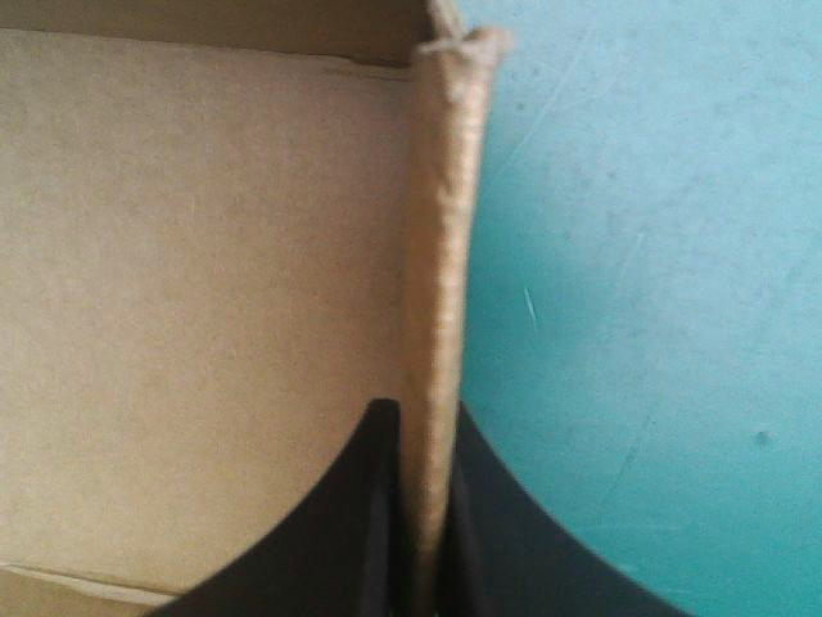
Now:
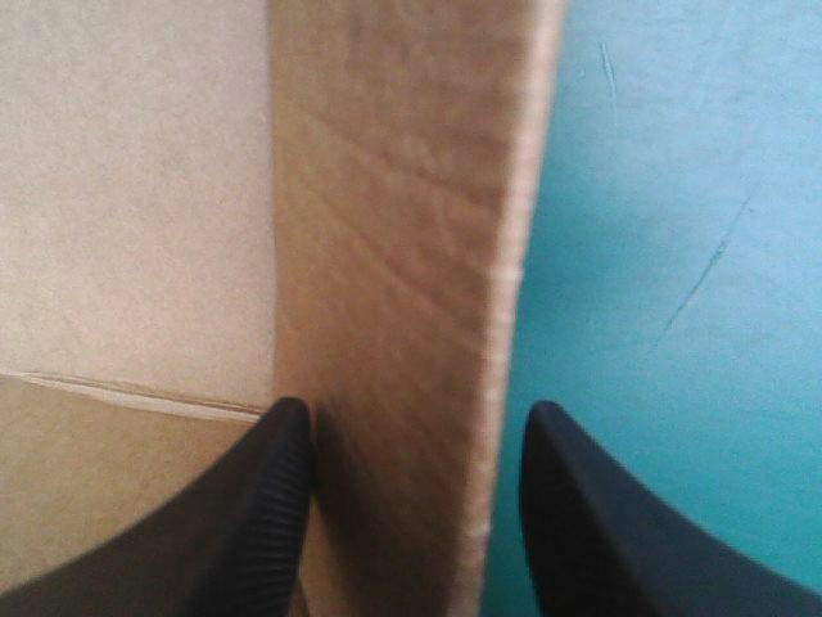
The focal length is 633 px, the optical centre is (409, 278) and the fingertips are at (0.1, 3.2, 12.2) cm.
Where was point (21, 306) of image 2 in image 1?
[6, 504]
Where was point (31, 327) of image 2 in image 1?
[15, 522]
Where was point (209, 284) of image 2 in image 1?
[182, 488]
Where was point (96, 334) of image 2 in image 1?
[76, 530]
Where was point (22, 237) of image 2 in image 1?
[11, 443]
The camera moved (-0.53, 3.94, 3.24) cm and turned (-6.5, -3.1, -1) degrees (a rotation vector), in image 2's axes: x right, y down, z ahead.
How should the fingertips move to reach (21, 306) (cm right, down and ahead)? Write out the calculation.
Match in image 1: (6, 504)
Lens distortion: small
Corrected for the turn = (6, 504) rotated by (6.5, 3.1, 1) degrees = (61, 414)
Shift in y = 414 − 306 = 108 px
Pixels from centre = 414 − 278 = 136 px
Depth = (focal length × move down − pixels from centre × move ahead) / shift = (633 × 3.94 − 136 × 3.24) / 108 = (2494.02 − 440.64) / 108 = 2053.38 / 108 = 19.0 cm
Right of the camera ≈ -11.5 cm
Down from the camera ≈ 0.8 cm
From the fingertips = (right, down, depth) − fingertips = (-11.5, 0.8, 19.0) − (0.1, 3.2, 12.2) = (-11.6, -2.4, 6.8) cm
Would closing now pinch that exact spot? no
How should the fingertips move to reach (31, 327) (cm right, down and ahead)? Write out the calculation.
Match in image 1: (15, 522)
Lens distortion: small
Corrected for the turn = (15, 522) rotated by (6.5, 3.1, 1) degrees = (70, 431)
Shift in y = 431 − 327 = 104 px
Pixels from centre = 431 − 278 = 153 px
Depth = (focal length × move down − pixels from centre × move ahead) / shift = (633 × 3.94 − 153 × 3.24) / 104 = (2494.02 − 495.72) / 104 = 1998.3 / 104 = 19.2 cm
Right of the camera = (x − centre x) × depth / focal length = (31 − 409) × 19.2 / 633 = -11.5 cm
Down from the camera = (y − centre y) × depth / focal length = (327 − 278) × 19.2 / 633 = 1.5 cm
From the fingertips = (right, down, depth) − fingertips = (-11.5, 1.5, 19.2) − (0.1, 3.2, 12.2) = (-11.6, -1.7, 7.0) cm
Would closing now pinch that exact spot? no
